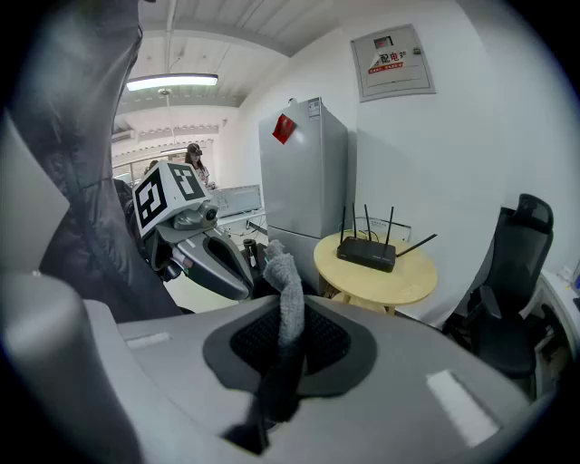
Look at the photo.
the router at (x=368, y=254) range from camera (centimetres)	51.0
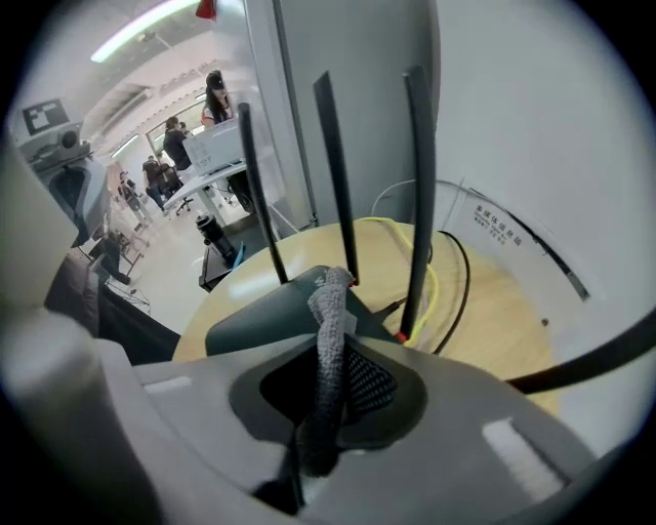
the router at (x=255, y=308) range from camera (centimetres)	16.1
